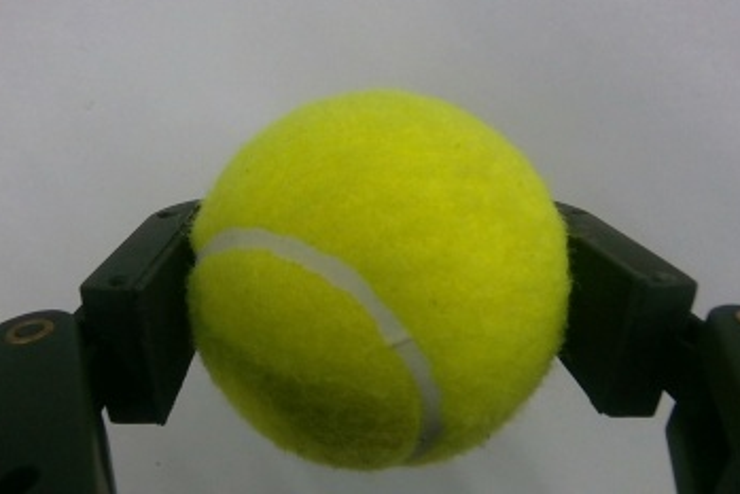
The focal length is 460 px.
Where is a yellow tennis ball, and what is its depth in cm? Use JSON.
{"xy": [378, 291], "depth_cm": 6.6}
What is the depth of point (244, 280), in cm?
7.2
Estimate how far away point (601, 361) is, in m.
0.079
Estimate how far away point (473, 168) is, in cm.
7.3
